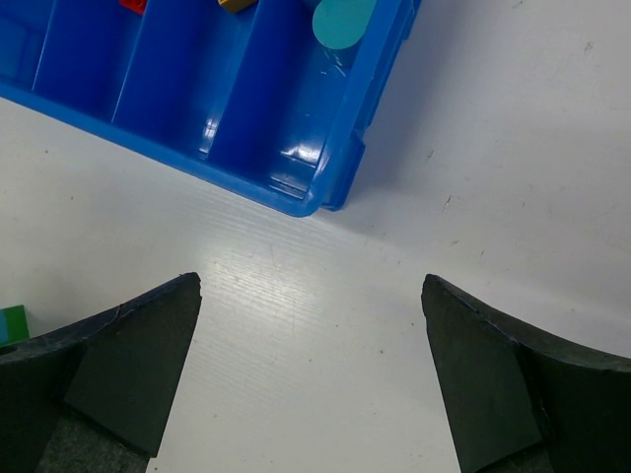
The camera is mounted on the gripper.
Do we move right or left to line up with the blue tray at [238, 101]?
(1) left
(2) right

1

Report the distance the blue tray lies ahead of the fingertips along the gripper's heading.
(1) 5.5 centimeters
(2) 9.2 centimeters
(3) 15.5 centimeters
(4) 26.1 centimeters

3

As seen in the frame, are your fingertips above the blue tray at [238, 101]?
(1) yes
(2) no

2

